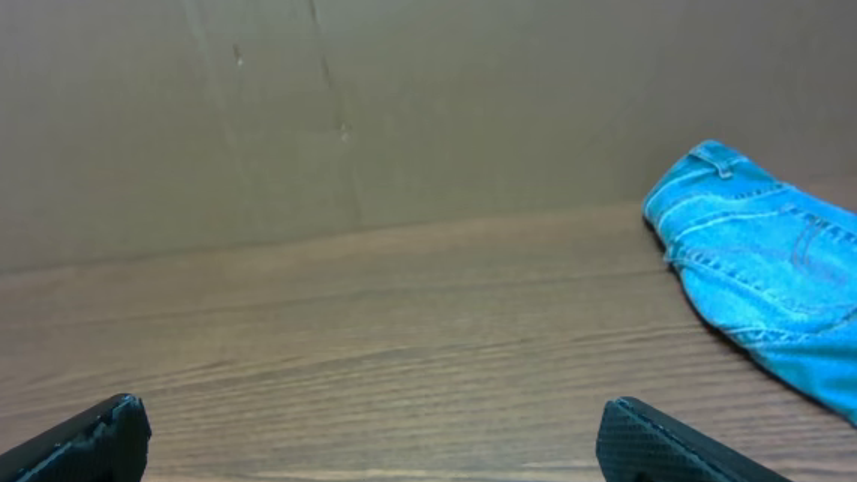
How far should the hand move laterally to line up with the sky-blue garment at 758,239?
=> 32 cm right
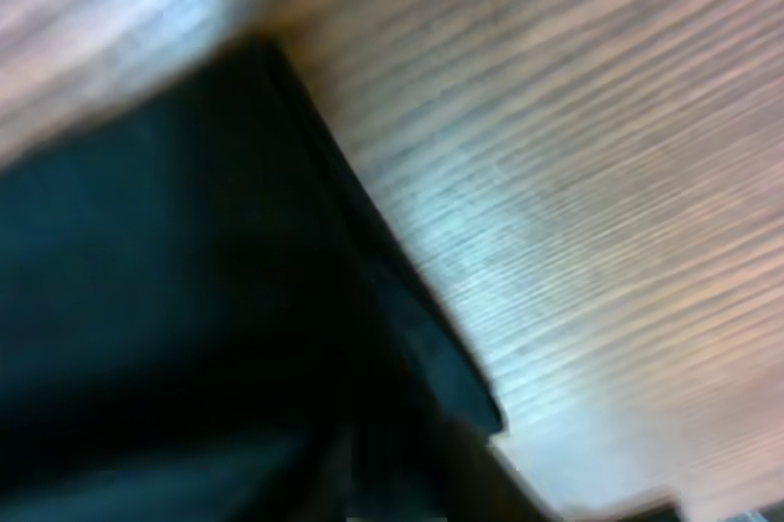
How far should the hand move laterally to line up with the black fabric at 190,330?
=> 7 cm left
